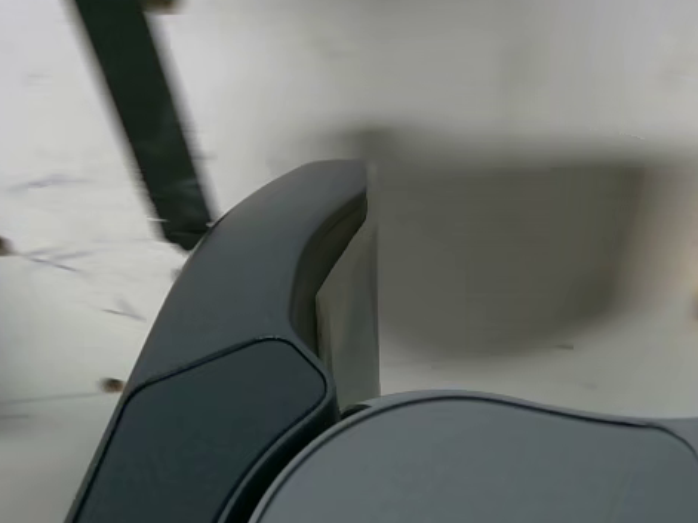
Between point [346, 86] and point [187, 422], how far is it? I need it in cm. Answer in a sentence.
Going straight from point [187, 422] to point [346, 86] covers 10.4 cm.
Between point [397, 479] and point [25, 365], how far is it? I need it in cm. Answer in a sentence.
Going straight from point [25, 365] to point [397, 479] covers 19.3 cm.
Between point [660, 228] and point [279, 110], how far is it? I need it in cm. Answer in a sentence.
Going straight from point [279, 110] to point [660, 228] covers 12.0 cm.
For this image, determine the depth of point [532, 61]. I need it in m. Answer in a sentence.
Point [532, 61] lies at roughly 0.144 m from the camera.
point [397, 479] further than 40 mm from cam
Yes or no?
Yes.
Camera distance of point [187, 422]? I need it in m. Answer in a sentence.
Relative to the camera, point [187, 422] sits at a depth of 0.068 m.
